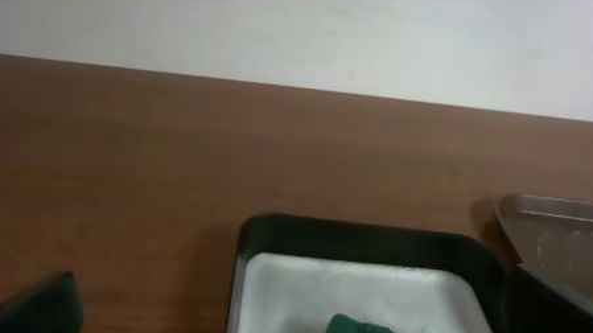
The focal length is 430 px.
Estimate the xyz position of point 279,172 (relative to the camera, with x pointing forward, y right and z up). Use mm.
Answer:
(441, -18, -6)

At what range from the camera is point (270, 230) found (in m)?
0.321

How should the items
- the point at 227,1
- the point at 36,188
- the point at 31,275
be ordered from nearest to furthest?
the point at 31,275, the point at 36,188, the point at 227,1

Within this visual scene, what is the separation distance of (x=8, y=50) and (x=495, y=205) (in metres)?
0.643

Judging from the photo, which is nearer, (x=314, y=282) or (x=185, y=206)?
(x=314, y=282)

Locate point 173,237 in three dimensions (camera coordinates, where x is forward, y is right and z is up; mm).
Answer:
(344, -98, -56)

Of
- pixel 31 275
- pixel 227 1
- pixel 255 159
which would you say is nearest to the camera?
pixel 31 275

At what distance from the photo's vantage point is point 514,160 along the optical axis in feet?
1.761

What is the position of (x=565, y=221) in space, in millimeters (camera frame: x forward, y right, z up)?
(437, 274, -56)

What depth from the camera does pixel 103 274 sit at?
1.003ft

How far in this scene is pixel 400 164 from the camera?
19.27 inches

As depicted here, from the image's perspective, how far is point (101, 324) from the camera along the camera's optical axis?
0.896 feet

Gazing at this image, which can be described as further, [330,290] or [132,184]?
[132,184]

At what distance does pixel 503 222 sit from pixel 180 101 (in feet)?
1.284

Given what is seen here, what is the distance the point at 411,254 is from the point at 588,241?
210mm

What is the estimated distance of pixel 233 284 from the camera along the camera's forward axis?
0.294 metres

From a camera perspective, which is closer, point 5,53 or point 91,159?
point 91,159

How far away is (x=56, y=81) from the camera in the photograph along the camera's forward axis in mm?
533

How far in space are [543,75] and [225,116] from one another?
0.484 m

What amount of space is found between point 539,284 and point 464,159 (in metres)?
0.464

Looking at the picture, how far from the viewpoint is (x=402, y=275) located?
13.20 inches

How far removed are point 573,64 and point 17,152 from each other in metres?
0.734

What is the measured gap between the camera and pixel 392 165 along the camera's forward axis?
0.484 m
